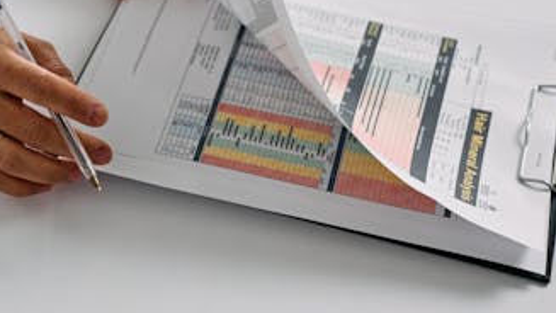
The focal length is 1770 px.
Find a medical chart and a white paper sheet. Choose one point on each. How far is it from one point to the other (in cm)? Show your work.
Medical chart: at (320, 87), depth ~ 103.7 cm
White paper sheet: at (395, 79), depth ~ 107.9 cm
Gap in the image plane ~ 5.1 cm
Depth gap = 107.9 - 103.7 = 4.2 cm
Total distance = sqrt(gap in the image plane**2 + depth gap**2) = sqrt(5.1**2 + 4.2**2) = 6.6 cm
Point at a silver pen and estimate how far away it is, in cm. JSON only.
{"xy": [55, 116], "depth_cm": 103.9}
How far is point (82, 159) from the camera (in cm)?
102.2
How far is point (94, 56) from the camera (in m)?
1.12
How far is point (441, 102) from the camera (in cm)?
106.3
